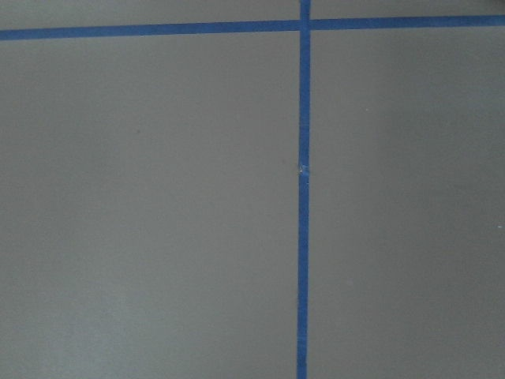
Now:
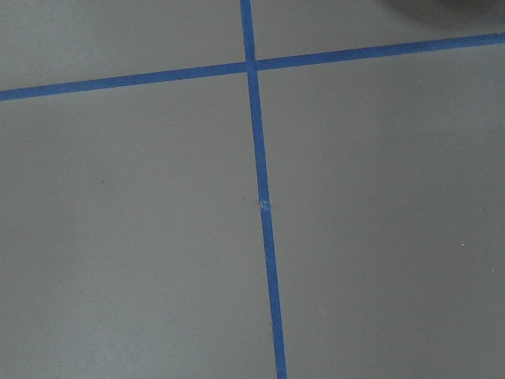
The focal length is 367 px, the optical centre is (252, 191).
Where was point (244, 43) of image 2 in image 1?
[300, 0]
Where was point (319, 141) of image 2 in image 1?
[366, 110]
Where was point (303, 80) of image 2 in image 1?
[357, 44]
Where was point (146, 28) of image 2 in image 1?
out of view
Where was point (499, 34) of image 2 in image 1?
out of view
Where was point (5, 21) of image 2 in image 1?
out of view
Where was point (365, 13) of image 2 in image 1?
out of view
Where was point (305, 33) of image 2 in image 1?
out of view
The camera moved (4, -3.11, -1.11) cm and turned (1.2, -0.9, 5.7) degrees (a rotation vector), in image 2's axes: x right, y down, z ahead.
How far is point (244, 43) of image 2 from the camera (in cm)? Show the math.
Same point in image 1: (300, 0)
Lens distortion: small
With the camera's turn undone = (300, 0) rotated by (-1.2, 0.9, -5.7) degrees = (287, 5)
Parallax in x = 287 - 244 = 43 px
Pixels from centre = 287 - 252 = 35 px
Depth = (focal length × move right - pixels from centre × move ahead) / parallax = (367 × 4 - 35 × (-1.11)) / 43 = (1468 - (-38.85)) / 43 = 1506.85 / 43 = 35.0 cm
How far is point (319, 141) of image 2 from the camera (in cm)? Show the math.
Same point in image 1: (366, 110)
Lens distortion: small
With the camera's turn undone = (366, 110) rotated by (-1.2, 0.9, -5.7) degrees = (364, 106)
Parallax in x = 364 - 319 = 45 px
Pixels from centre = 364 - 252 = 112 px
Depth = (focal length × move right - pixels from centre × move ahead) / parallax = (367 × 4 - 112 × (-1.11)) / 45 = (1468 - (-124.32)) / 45 = 1592.32 / 45 = 35.4 cm
